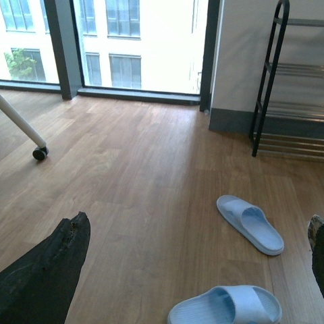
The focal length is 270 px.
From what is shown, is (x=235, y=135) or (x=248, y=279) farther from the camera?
(x=235, y=135)

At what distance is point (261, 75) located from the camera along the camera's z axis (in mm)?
1153

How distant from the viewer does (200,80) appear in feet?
5.413

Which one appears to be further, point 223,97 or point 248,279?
point 223,97

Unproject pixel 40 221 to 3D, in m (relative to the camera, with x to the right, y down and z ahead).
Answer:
(-0.359, 0.176, 0.809)

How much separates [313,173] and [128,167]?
71.1 centimetres

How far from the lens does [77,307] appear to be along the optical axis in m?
0.588

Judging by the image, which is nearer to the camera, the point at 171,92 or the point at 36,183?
the point at 36,183

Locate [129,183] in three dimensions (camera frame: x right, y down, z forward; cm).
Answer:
(-11.5, 7.8, 96.0)

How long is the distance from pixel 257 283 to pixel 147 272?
26.5cm

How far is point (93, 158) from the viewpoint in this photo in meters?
1.115

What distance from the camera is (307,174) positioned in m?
0.995

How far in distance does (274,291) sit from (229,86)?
87.6 centimetres

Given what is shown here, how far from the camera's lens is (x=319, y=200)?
86.2cm

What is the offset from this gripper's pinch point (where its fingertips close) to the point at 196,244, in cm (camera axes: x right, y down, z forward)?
(8.2, 20.2, 62.6)

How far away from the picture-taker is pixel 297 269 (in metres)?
0.654

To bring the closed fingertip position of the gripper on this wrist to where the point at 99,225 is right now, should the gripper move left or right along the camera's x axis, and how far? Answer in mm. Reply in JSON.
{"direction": "left", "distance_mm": 195}

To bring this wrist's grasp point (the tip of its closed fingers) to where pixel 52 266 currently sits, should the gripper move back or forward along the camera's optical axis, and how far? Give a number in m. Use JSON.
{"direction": "back", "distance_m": 0.027}

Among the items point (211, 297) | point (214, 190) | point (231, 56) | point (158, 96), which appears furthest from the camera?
point (158, 96)

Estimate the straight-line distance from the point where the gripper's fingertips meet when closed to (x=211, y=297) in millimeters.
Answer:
526

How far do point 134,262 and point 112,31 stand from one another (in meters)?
1.473

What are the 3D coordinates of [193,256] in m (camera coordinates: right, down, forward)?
(0.082, 0.246, 0.693)

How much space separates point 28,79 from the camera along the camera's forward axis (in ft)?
6.394

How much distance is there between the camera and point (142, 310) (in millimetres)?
579

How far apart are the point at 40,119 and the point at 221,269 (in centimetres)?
124.5

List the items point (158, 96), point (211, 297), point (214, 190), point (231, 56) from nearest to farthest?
point (211, 297) → point (214, 190) → point (231, 56) → point (158, 96)

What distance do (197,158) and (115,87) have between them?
39.52 inches
